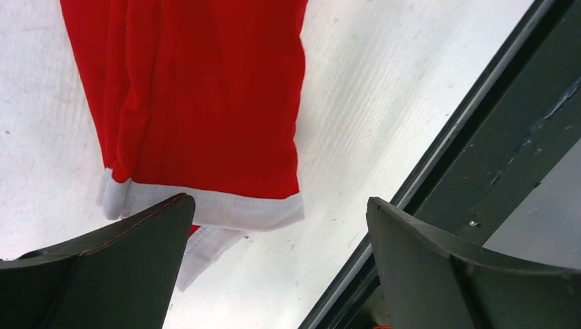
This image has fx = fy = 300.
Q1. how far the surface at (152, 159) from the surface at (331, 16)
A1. 11.5 centimetres

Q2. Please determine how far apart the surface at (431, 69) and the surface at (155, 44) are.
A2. 16.2 centimetres

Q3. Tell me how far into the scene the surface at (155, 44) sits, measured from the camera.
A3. 12.7 centimetres

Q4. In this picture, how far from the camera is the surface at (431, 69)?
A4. 18.9 centimetres

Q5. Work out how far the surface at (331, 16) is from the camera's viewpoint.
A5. 15.2 centimetres

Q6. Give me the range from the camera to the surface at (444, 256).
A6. 7.5 centimetres

